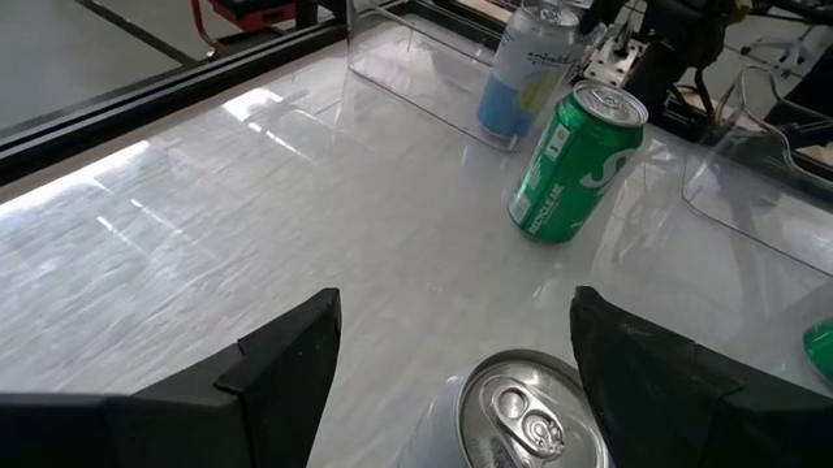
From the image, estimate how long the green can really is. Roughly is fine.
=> ~13 cm
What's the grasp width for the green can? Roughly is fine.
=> ~6 cm
